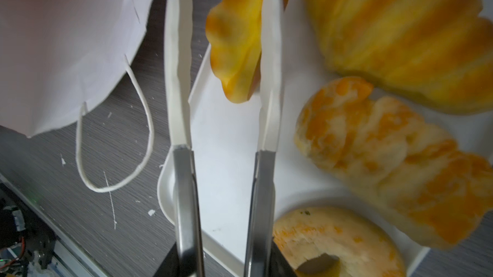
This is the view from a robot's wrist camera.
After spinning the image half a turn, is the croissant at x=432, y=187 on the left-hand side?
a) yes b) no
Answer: a
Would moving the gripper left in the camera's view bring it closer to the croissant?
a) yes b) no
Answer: b
